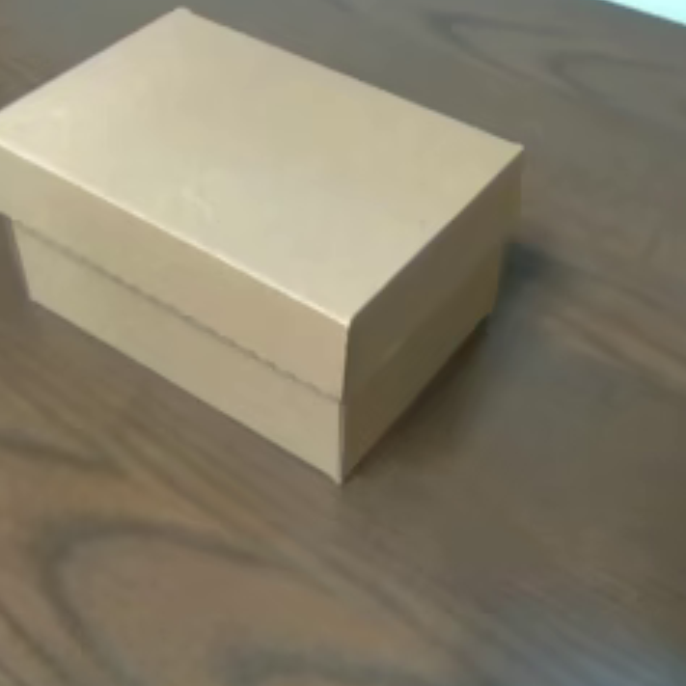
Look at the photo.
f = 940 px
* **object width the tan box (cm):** 21.6
